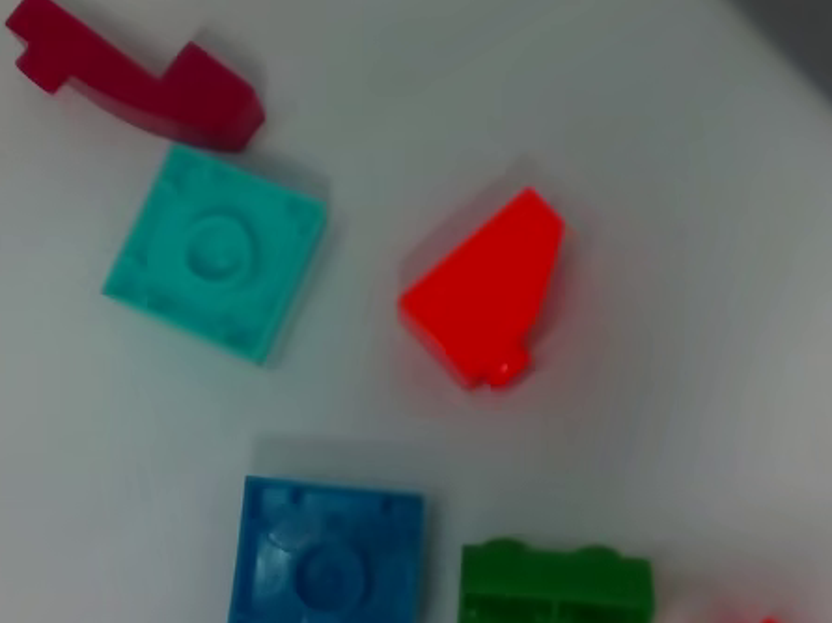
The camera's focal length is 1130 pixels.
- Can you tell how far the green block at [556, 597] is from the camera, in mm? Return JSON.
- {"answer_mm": 186}
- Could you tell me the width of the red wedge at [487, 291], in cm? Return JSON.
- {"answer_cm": 2.0}
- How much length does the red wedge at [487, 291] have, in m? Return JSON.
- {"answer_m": 0.031}
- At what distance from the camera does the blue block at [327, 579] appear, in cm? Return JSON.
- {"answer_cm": 19.4}
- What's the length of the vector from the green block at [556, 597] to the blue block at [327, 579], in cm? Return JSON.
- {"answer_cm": 3.9}
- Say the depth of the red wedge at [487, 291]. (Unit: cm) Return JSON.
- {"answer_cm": 19.7}
